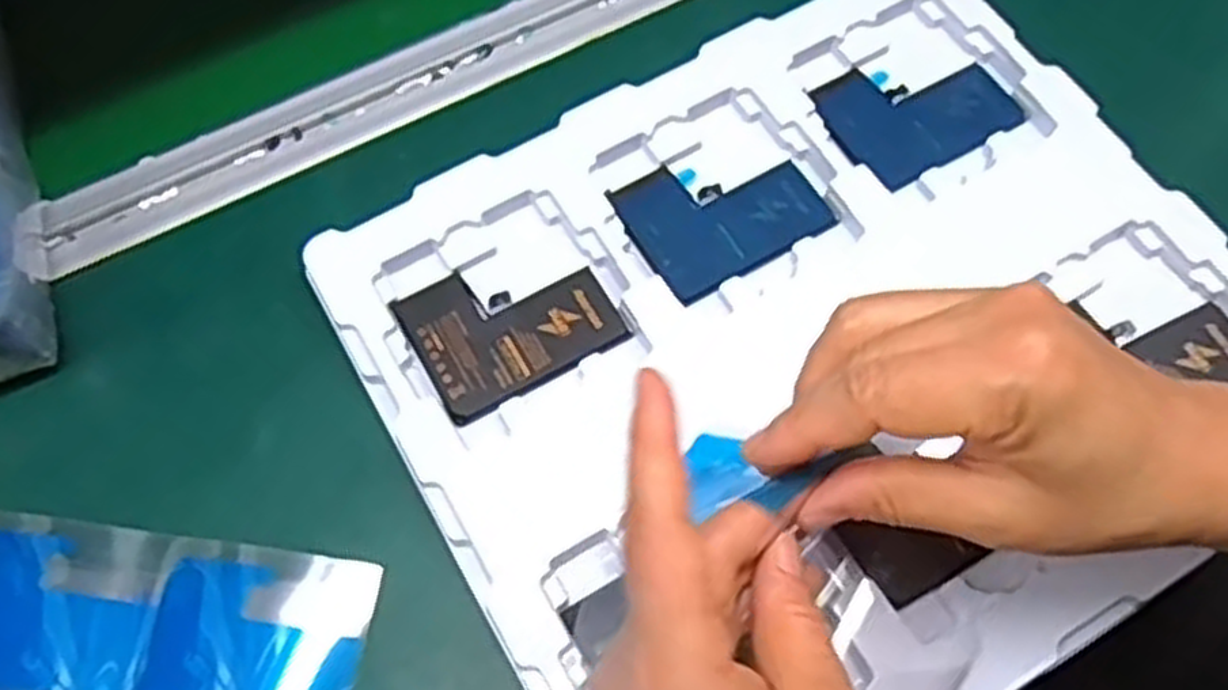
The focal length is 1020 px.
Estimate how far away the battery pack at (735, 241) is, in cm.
42.5
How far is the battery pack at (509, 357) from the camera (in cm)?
40.7
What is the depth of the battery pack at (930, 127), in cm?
44.3
